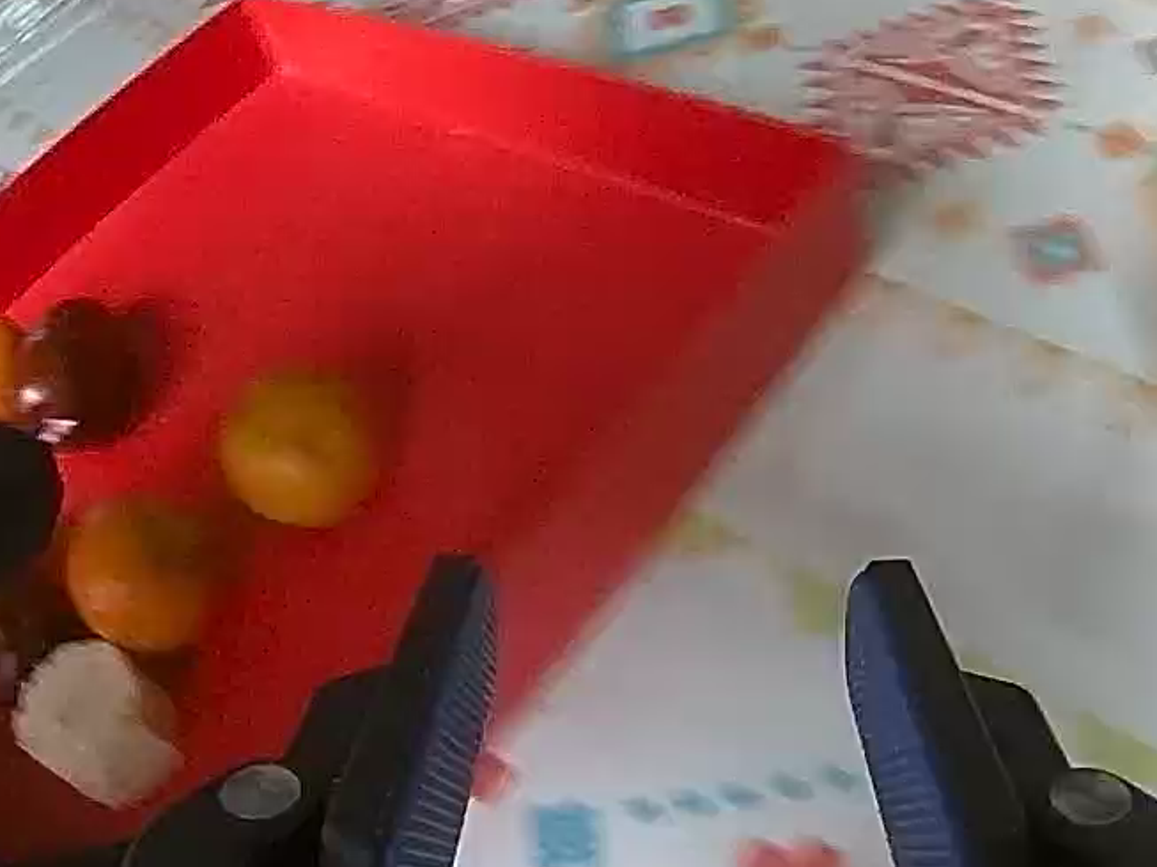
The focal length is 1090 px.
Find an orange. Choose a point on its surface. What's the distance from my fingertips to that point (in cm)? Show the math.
Where the fingertips would meet: pixel (672, 604), depth ~ 12.9 cm
Orange: pixel (291, 444), depth ~ 20.7 cm
Forward = object depth - fingertip depth = 20.7 - 12.9 = 7.8 cm
Right of the fingertips ~ -7.5 cm
Down from the fingertips ~ -0.9 cm
Straight-line distance = sqrt(forward**2 + right**2 + down**2) = sqrt(7.8**2 + (-7.5)**2 + (-0.9)**2) = 10.9 cm
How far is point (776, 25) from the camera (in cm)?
32.6
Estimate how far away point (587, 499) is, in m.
0.18
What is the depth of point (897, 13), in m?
0.32
